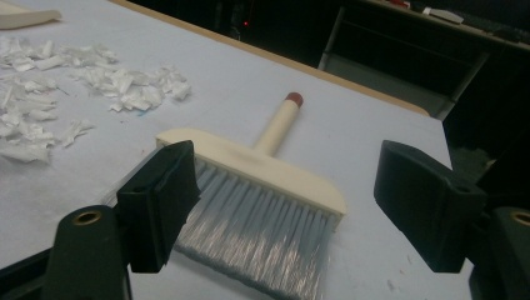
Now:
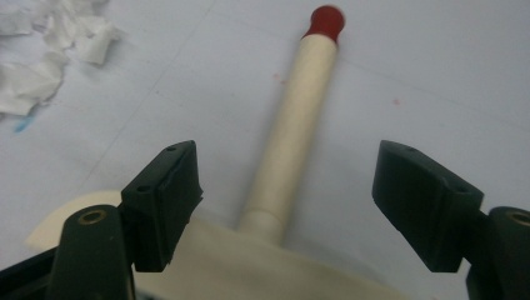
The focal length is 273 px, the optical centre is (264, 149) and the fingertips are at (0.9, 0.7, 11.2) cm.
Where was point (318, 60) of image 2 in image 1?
[289, 110]
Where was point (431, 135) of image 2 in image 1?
[344, 153]
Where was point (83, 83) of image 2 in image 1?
[171, 105]
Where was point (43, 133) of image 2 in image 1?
[151, 118]
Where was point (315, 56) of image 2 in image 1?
[288, 108]
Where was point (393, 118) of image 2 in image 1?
[325, 143]
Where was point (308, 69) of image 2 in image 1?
[284, 112]
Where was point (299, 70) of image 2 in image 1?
[279, 112]
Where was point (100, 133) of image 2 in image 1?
[178, 123]
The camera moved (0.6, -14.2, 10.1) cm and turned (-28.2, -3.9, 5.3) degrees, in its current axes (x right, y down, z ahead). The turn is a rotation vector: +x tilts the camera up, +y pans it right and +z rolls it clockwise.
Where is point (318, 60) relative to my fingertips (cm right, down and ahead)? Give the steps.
Same point in image 1: (289, 110)
Lens distortion: small
Corrected for the turn = (289, 110) rotated by (28.2, 3.9, -5.3) degrees = (304, -57)
Disparity in y = -57 - 60 = -117 px
Pixels from centre = -57 - 149 = -206 px
Depth = (focal length * move down - pixels from centre * move ahead) / disparity = (273 * (-14.2) - (-206) * 10.1) / (-117) = (-3876.6 - (-2080.6)) / (-117) = -1796 / (-117) = 15.4 cm
Right of the camera = (x - centre x) * depth / focal length = (318 - 264) * 15.4 / 273 = 3.0 cm
Down from the camera = (y - centre y) * depth / focal length = (60 - 149) * 15.4 / 273 = -5.0 cm
Offset = (right, down, depth) - fingertips = (3.0, -5.0, 15.4) - (0.9, 0.7, 11.2) = (2.1, -5.7, 4.2) cm
Between the fingers? no
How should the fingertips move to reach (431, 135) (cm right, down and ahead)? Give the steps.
Same point in image 1: (344, 153)
Lens distortion: small
Corrected for the turn = (344, 153) rotated by (28.2, 3.9, -5.3) degrees = (370, -4)
Disparity in y = -4 - 135 = -139 px
Pixels from centre = -4 - 149 = -153 px
Depth = (focal length * move down - pixels from centre * move ahead) / disparity = (273 * (-14.2) - (-153) * 10.1) / (-139) = (-3876.6 - (-1545.3)) / (-139) = -2331.3 / (-139) = 16.8 cm
Right of the camera = (x - centre x) * depth / focal length = (431 - 264) * 16.8 / 273 = 10.3 cm
Down from the camera = (y - centre y) * depth / focal length = (135 - 149) * 16.8 / 273 = -0.9 cm
Offset = (right, down, depth) - fingertips = (10.3, -0.9, 16.8) - (0.9, 0.7, 11.2) = (9.4, -1.6, 5.6) cm
Between the fingers? no
